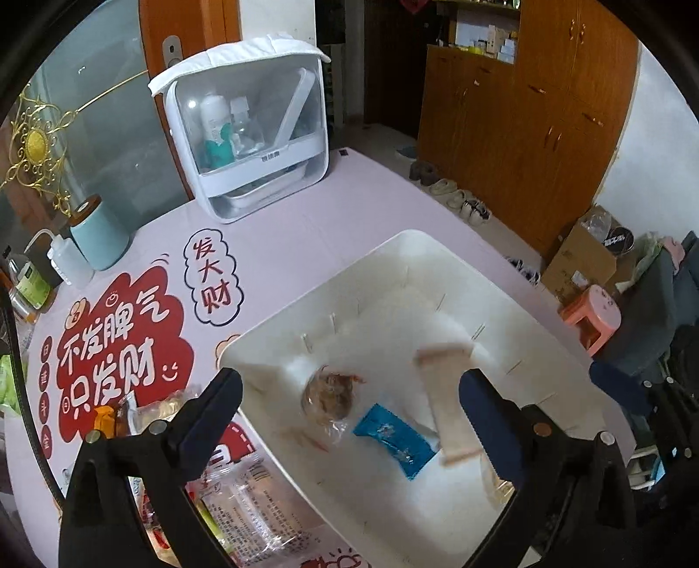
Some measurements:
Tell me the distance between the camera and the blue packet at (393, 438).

It's about 21.4 centimetres away.

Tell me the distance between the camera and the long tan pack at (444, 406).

It's about 24.9 centimetres away.

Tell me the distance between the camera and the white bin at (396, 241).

It's about 27.7 centimetres away.

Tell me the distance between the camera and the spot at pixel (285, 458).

It's about 17.3 centimetres away.

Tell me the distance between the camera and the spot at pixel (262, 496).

It's about 17.0 centimetres away.

